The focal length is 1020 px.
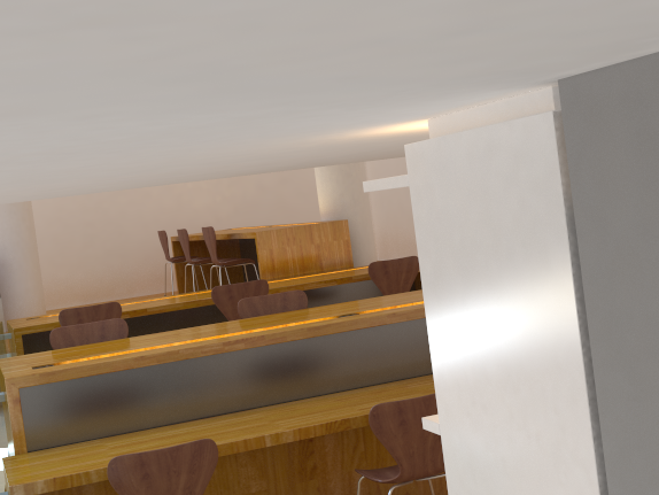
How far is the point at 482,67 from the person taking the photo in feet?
2.59

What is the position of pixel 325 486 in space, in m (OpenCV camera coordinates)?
(-0.02, 1.05, 4.52)

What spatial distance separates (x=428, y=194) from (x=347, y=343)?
3.37 meters

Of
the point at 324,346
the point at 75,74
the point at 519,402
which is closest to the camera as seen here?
the point at 75,74

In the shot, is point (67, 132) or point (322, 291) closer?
point (67, 132)

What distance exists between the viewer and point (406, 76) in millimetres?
782

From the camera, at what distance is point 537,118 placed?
103cm

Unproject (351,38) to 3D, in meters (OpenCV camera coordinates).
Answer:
(0.01, -0.12, 0.56)

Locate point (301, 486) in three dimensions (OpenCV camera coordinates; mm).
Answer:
(-124, 1044, 4476)

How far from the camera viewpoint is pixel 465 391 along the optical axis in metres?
1.26

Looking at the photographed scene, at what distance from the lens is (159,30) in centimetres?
46

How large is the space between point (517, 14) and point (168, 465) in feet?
10.3

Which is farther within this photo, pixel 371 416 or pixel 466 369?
pixel 371 416

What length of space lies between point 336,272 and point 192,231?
3972 millimetres

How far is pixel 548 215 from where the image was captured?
1038 millimetres

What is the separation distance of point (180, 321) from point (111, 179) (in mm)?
5742

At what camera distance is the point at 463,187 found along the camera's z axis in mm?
1195

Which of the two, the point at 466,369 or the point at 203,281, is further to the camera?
the point at 203,281

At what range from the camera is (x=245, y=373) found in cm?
444

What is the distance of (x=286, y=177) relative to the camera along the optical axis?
11.7 meters

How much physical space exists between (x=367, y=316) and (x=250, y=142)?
3.38 metres

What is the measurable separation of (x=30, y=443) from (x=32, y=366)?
1.20 feet

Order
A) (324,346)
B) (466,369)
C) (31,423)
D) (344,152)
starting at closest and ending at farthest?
(466,369) < (344,152) < (31,423) < (324,346)
